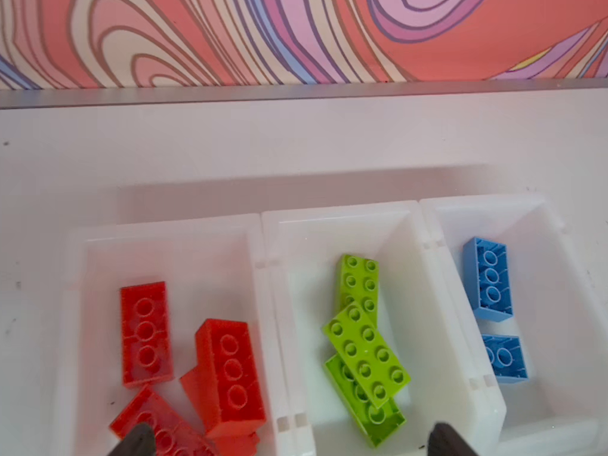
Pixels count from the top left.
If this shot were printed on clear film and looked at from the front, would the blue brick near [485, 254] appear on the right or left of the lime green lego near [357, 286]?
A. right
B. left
A
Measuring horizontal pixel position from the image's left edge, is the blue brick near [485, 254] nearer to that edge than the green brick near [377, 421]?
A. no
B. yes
A
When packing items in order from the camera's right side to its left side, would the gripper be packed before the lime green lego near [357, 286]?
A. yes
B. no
B
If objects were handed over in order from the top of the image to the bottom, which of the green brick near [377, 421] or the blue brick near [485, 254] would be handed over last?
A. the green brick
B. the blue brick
A
